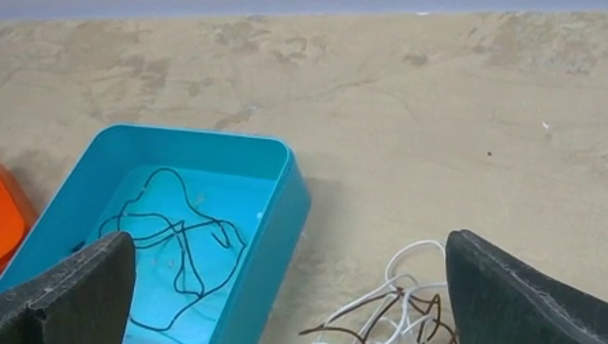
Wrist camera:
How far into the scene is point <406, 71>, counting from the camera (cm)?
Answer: 54.3 cm.
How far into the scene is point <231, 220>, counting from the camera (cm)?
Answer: 47.7 cm.
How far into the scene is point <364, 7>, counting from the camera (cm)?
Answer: 61.9 cm.
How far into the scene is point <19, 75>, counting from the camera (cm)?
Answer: 69.7 cm.
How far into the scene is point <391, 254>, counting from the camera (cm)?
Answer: 42.8 cm.
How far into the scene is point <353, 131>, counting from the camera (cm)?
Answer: 51.2 cm.
